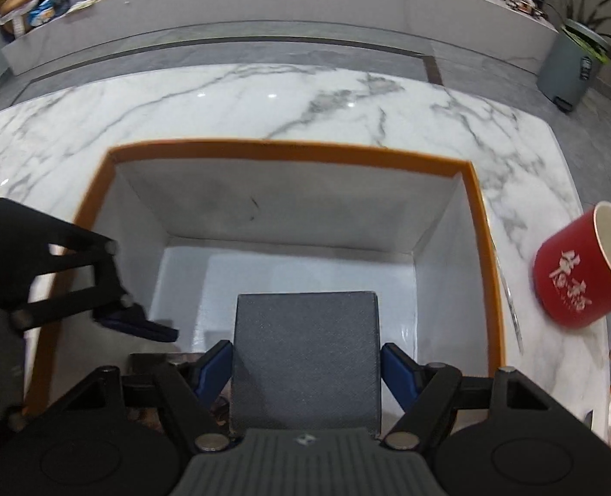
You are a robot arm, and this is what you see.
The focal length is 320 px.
depth of the spot at [254, 76] ... 37.2 cm.
the spot at [475, 262] distance to camera ... 14.5 cm.
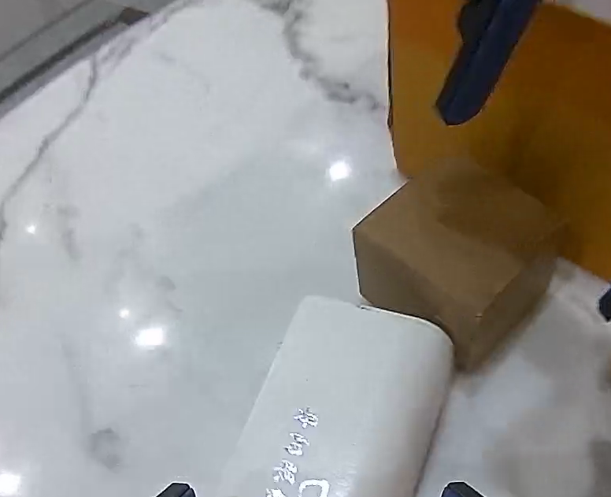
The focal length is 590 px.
depth of the spot at [116, 341] ... 28.1 cm.
the spot at [286, 446] distance to camera ... 20.1 cm.
